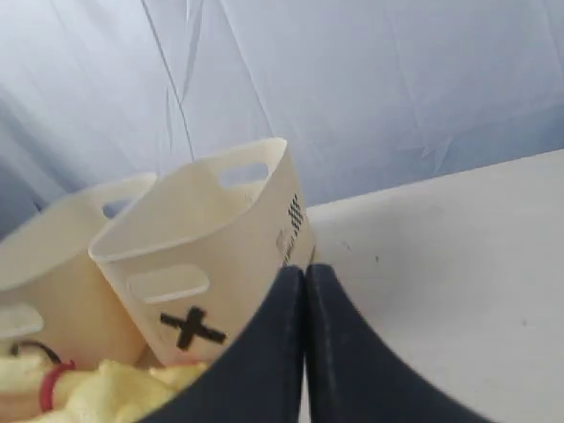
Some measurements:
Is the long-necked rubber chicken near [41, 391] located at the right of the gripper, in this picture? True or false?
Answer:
False
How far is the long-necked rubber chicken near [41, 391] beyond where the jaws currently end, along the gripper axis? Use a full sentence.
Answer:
For the fingertips to be even with the long-necked rubber chicken near [41, 391], the arm must advance 23.1 centimetres.
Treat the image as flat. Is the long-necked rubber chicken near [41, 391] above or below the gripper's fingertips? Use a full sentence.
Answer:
The long-necked rubber chicken near [41, 391] appears below the gripper's fingertips in the image.
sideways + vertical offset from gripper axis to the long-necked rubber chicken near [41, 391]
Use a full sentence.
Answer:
The sideways and vertical offset from the gripper's axis to the long-necked rubber chicken near [41, 391] is 23.1 centimetres left and 25.8 centimetres down.
